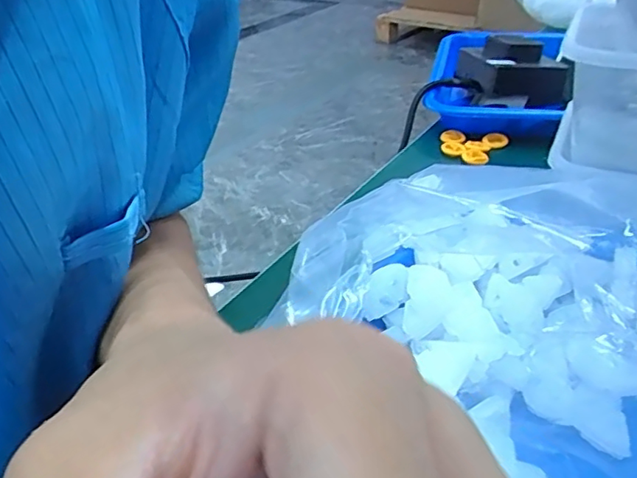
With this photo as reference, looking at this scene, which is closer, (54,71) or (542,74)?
(54,71)

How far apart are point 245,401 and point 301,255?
0.154m

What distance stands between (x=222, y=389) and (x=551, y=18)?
73.4 cm

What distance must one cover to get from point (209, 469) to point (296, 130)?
2.021 meters

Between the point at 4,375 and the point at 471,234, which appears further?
the point at 471,234

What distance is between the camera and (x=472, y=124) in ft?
1.556

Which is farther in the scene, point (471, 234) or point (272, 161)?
point (272, 161)

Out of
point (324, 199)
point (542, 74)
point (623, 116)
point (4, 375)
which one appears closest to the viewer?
point (4, 375)

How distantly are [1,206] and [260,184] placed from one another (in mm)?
1696

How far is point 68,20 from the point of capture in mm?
166

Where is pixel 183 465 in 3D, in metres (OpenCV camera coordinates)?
(-0.022, 0.038, 0.097)

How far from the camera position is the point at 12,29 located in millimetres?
157

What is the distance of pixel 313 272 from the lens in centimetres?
24.6

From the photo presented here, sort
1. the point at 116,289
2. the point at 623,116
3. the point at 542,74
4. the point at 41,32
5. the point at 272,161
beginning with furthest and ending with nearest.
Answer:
the point at 272,161 → the point at 542,74 → the point at 623,116 → the point at 116,289 → the point at 41,32

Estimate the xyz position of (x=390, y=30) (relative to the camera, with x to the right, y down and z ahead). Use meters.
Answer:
(0.339, -0.982, 2.755)

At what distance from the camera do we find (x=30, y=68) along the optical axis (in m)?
0.161

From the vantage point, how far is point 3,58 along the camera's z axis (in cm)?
15.7

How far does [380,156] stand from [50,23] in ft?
6.034

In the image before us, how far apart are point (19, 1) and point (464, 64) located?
443mm

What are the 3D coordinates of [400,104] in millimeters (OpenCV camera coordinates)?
(300, -492, 2136)

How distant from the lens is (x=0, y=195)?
16.5 centimetres

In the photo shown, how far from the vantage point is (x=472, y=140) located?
0.477m

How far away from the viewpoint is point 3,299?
176 millimetres
